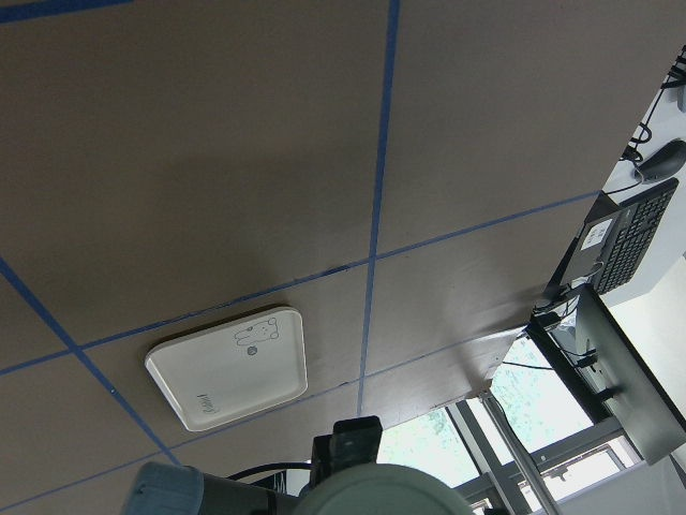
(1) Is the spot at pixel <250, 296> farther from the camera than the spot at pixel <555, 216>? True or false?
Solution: False.
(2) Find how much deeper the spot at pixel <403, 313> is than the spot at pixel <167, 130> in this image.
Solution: 43.0 cm.
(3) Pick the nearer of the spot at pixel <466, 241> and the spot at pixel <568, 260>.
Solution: The spot at pixel <466, 241>.
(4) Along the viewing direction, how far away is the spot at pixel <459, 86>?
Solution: 52.0 cm.
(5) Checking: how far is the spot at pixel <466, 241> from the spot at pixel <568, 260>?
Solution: 40.4 cm.
